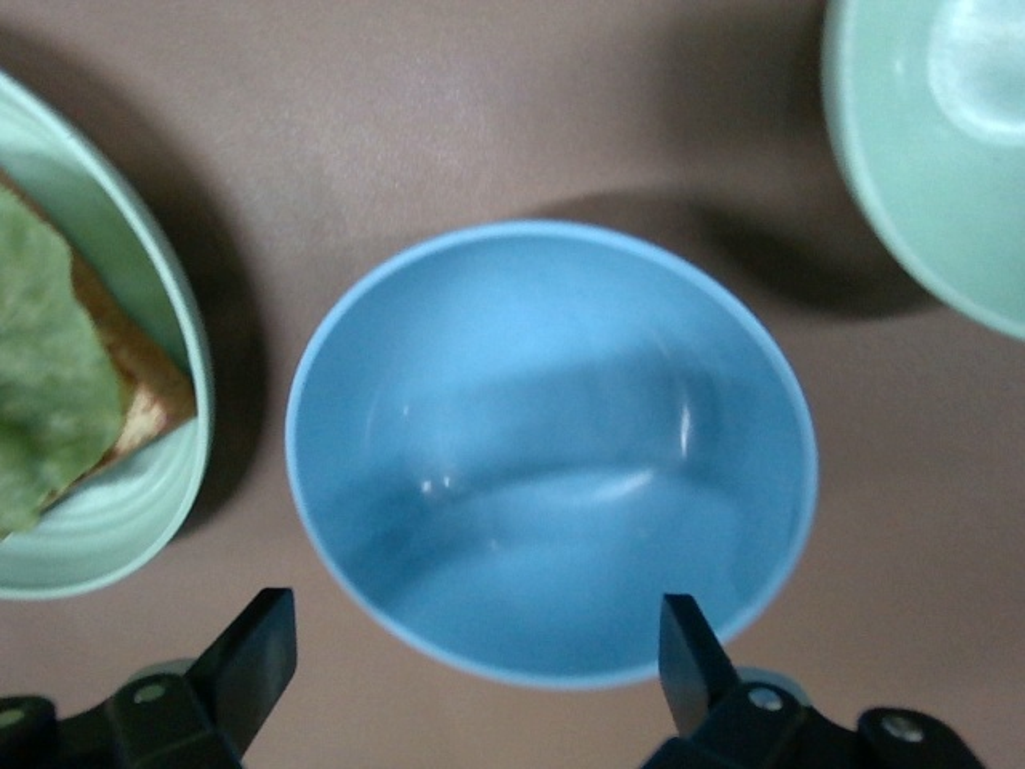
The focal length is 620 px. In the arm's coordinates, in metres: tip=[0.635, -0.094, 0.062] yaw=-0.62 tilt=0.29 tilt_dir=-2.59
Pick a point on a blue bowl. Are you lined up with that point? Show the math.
Blue bowl: pixel (551, 450)
Spot straight below the gripper: (503, 526)
Gap right in the picture ≈ 0.016 m
Gap up in the picture ≈ 0.024 m
Picture right, in the arm's axes = (cos(yaw), sin(yaw)) = (cos(-0.62), sin(-0.62)) = (0.814, -0.581)
Picture up, in the arm's axes = (-sin(yaw), cos(yaw)) = (0.581, 0.814)
Move = gap right × picture right + gap up × picture up = 0.016 × (0.814, -0.581) + 0.024 × (0.581, 0.814) = (0.027, 0.010) m
New position = tip + move = (0.635, -0.094) + (0.027, 0.010) = (0.662, -0.084) m
Distance to move = √(0.027² + 0.010²) = 0.029 m
Lined up (within 0.02 m)? 0.029 ≥ 0.02, so no
